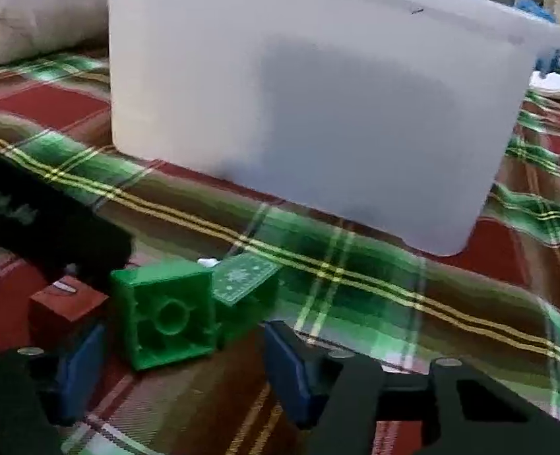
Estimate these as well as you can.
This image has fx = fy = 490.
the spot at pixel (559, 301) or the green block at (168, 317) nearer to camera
I'd say the green block at (168, 317).
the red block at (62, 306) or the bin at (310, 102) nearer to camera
I'd say the red block.
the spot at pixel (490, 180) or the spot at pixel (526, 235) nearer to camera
I'd say the spot at pixel (490, 180).
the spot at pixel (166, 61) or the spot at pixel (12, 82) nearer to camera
I'd say the spot at pixel (166, 61).
